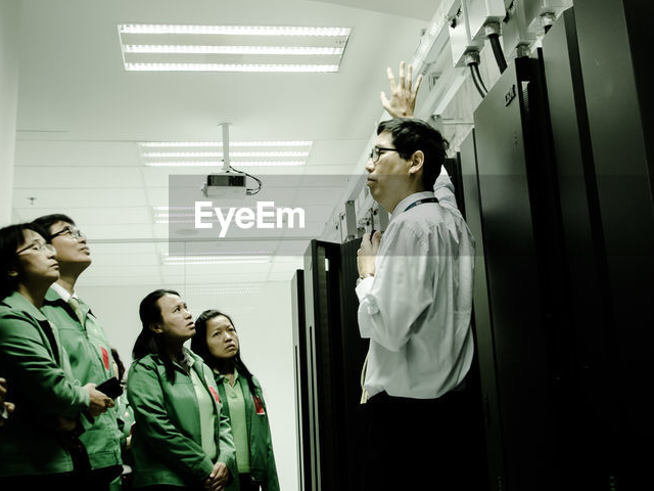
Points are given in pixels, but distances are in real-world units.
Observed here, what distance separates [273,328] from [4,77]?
16.4 feet

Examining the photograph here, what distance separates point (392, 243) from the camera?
85.1 inches

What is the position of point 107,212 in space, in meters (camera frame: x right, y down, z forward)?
(-2.28, -0.35, 8.14)

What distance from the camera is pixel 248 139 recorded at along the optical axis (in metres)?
6.45

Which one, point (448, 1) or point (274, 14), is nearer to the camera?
point (448, 1)

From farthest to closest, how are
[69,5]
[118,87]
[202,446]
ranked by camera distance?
[118,87]
[69,5]
[202,446]

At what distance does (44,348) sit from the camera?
221 cm

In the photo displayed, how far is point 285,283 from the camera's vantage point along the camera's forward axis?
768cm

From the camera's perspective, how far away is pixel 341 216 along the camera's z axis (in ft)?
16.9

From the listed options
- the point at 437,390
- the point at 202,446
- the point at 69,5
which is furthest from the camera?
the point at 69,5

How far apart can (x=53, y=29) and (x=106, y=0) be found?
523 mm

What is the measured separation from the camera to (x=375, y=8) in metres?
4.18

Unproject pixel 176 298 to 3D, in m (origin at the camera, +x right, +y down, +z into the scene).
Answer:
(-0.71, 0.25, 3.69)

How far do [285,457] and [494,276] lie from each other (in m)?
6.28

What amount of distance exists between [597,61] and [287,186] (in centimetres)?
623

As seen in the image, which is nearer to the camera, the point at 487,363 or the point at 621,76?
the point at 621,76

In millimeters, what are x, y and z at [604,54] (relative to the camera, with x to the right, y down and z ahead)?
(505, -346, 1361)

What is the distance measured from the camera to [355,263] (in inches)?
156

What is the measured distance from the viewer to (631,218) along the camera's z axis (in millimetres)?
1300

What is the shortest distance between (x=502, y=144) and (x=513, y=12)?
436mm

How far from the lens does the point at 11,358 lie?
7.01 feet

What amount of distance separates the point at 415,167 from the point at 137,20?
2.77 m

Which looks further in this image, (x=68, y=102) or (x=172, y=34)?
(x=68, y=102)
